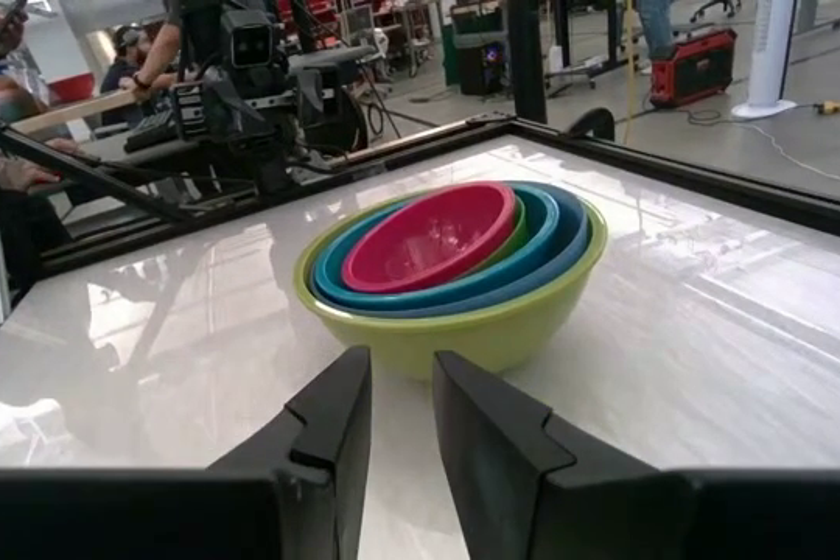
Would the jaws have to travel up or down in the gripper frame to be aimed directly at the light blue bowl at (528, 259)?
down
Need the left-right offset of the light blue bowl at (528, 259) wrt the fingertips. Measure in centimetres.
right 7.6 centimetres
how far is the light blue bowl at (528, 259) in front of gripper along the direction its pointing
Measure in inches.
5.9 inches
